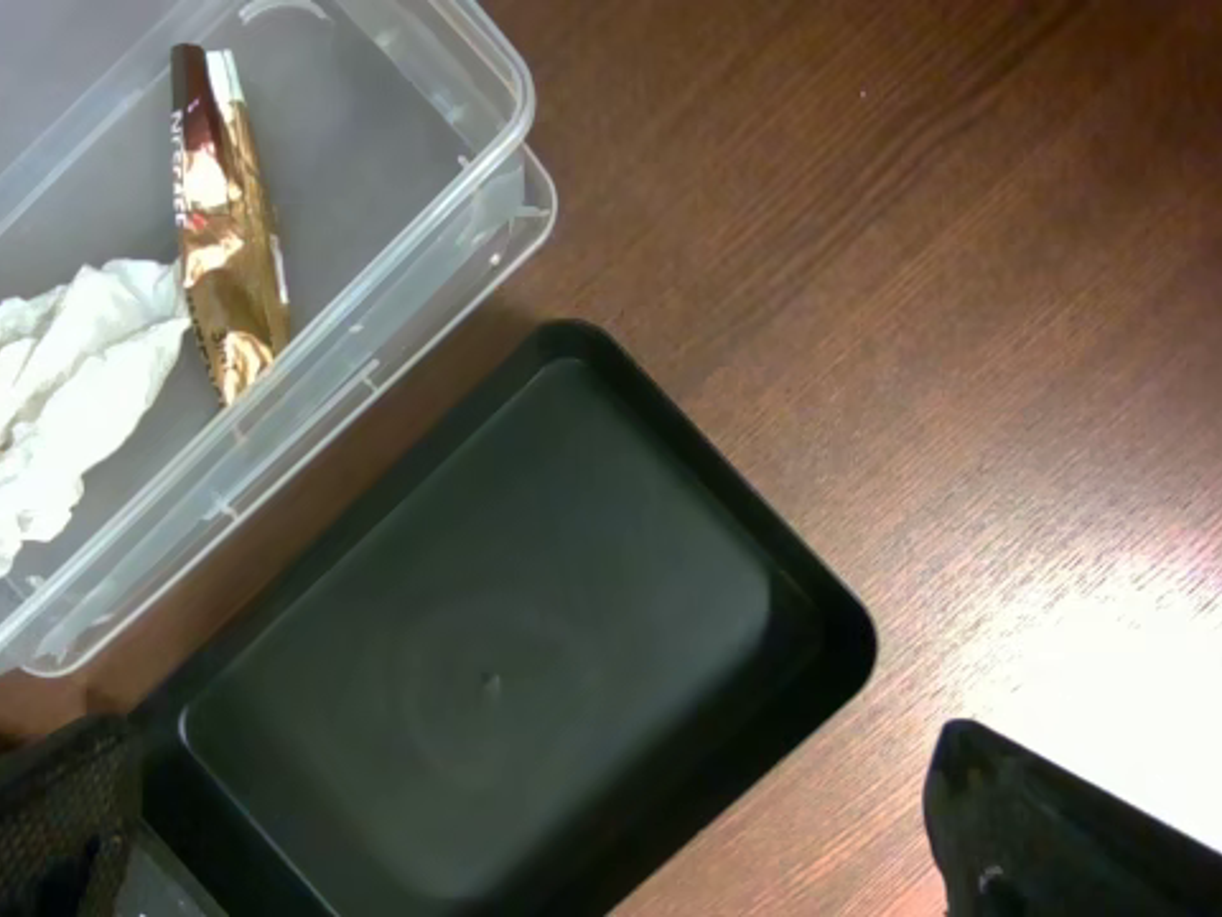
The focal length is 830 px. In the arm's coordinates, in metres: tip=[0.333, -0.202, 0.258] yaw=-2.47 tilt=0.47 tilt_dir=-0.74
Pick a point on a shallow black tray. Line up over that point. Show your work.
Shallow black tray: pixel (553, 645)
Going straight down, the gripper lands at: (578, 559)
Error right in the picture ~ -0.011 m
Error up in the picture ~ -0.038 m
Picture right, in the arm's axes = (cos(yaw), sin(yaw)) = (cos(-2.47), sin(-2.47)) = (-0.783, -0.622)
Picture up, in the arm's axes = (-sin(yaw), cos(yaw)) = (0.622, -0.783)
Move = error right * picture right + error up * picture up = -0.011 * (-0.783, -0.622) + (-0.038) * (0.622, -0.783) = (-0.015, 0.037) m
Target = tip + move = (0.333, -0.202) + (-0.015, 0.037) = (0.318, -0.165) m
Length of the move = sqrt((-0.015)**2 + 0.037**2) = 0.040 m
Lined up before moving (within 0.02 m)? 0.040 >= 0.02, so no
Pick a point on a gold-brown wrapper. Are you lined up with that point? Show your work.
Gold-brown wrapper: pixel (232, 278)
Going straight down, the gripper lands at: (578, 559)
Error right in the picture ~ -0.139 m
Error up in the picture ~ 0.114 m
Picture right, in the arm's axes = (cos(yaw), sin(yaw)) = (cos(-2.47), sin(-2.47)) = (-0.783, -0.622)
Picture up, in the arm's axes = (-sin(yaw), cos(yaw)) = (0.622, -0.783)
Move = error right * picture right + error up * picture up = -0.139 * (-0.783, -0.622) + 0.114 * (0.622, -0.783) = (0.180, -0.003) m
Target = tip + move = (0.333, -0.202) + (0.180, -0.003) = (0.513, -0.205) m
Length of the move = sqrt(0.180**2 + (-0.003)**2) = 0.180 m
Lined up (within 0.02 m)? 0.180 >= 0.02, so no
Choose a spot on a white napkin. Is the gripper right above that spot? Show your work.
White napkin: pixel (6, 424)
Going straight down, the gripper lands at: (578, 559)
Error right in the picture ~ -0.233 m
Error up in the picture ~ 0.055 m
Picture right, in the arm's axes = (cos(yaw), sin(yaw)) = (cos(-2.47), sin(-2.47)) = (-0.783, -0.622)
Picture up, in the arm's axes = (-sin(yaw), cos(yaw)) = (0.622, -0.783)
Move = error right * picture right + error up * picture up = -0.233 * (-0.783, -0.622) + 0.055 * (0.622, -0.783) = (0.217, 0.102) m
Target = tip + move = (0.333, -0.202) + (0.217, 0.102) = (0.550, -0.100) m
Length of the move = sqrt(0.217**2 + 0.102**2) = 0.240 m
Lined up (within 0.02 m)? 0.240 >= 0.02, so no
